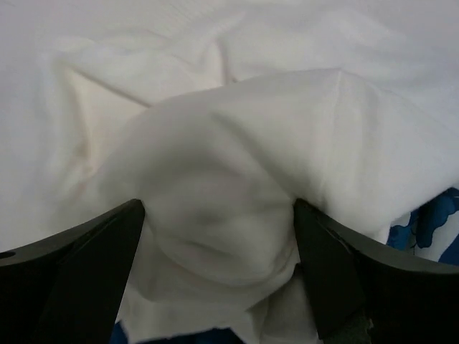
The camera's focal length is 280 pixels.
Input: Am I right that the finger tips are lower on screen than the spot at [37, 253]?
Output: no
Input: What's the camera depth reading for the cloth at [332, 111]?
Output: 0.13 metres
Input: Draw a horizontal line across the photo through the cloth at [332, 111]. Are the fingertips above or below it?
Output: below
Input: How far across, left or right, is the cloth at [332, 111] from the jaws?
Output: 0.05 metres to the right
